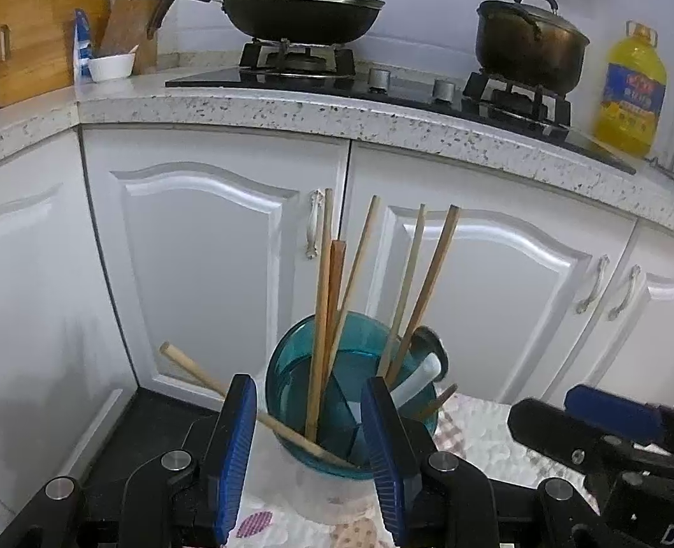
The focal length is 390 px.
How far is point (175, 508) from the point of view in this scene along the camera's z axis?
2.54 inches

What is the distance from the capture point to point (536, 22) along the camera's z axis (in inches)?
19.65

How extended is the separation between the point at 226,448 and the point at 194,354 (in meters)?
0.744

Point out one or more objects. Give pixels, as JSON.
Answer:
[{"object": "teal-rimmed utensil holder", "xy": [351, 389]}]

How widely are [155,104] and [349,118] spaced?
26.8 cm

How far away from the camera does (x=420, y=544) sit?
0.218 ft

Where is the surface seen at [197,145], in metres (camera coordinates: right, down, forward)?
(-0.196, -0.186, 0.514)

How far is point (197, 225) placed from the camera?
59.0 centimetres

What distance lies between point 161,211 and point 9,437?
46.9cm

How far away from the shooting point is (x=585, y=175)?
423mm

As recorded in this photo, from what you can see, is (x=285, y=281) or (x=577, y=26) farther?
(x=577, y=26)

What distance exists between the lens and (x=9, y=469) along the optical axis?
42.2 cm

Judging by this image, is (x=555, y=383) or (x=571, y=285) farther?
(x=555, y=383)

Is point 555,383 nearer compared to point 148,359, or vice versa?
point 555,383

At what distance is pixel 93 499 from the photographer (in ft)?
0.208

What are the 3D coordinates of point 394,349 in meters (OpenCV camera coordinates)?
(0.044, 0.056, 0.290)

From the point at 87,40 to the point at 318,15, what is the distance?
1.826ft

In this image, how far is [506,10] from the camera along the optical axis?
51.4 cm
